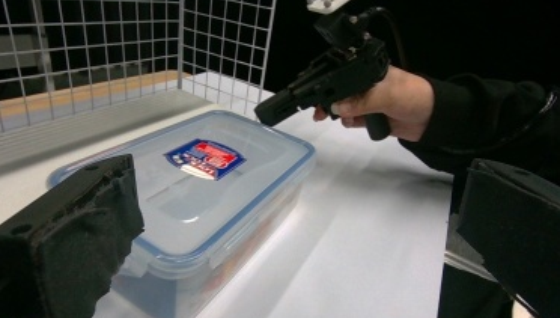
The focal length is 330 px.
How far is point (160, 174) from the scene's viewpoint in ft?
0.740

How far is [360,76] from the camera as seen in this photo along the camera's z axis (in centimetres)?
30.4

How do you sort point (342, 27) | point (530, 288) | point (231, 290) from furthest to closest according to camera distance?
1. point (342, 27)
2. point (231, 290)
3. point (530, 288)

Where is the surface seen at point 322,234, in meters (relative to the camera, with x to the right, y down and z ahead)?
(0.040, 0.070, 0.307)

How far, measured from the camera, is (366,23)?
28.0 centimetres

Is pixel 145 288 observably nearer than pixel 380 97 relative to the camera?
Yes

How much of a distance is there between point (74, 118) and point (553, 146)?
0.523 meters

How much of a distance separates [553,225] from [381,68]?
0.864 feet

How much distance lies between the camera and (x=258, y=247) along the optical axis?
0.892 ft

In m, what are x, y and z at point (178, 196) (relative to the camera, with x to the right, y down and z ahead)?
(-0.066, 0.024, 0.209)

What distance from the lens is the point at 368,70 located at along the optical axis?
301 mm

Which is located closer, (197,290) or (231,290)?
(197,290)

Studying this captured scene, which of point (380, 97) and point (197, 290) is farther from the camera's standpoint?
point (380, 97)

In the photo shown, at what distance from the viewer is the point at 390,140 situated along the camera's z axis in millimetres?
542

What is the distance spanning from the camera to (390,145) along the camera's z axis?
52.5 centimetres

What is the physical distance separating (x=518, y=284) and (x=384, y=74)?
0.864 feet

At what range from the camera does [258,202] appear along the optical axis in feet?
0.730

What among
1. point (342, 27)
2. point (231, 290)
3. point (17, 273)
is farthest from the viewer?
point (342, 27)

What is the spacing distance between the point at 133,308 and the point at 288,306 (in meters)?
0.104

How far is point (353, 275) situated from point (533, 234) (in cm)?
21.3

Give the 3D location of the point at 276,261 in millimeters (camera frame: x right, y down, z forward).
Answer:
(-3, 83, 266)

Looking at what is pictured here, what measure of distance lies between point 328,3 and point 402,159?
28.3 centimetres

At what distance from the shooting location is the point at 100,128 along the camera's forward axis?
14.64 inches
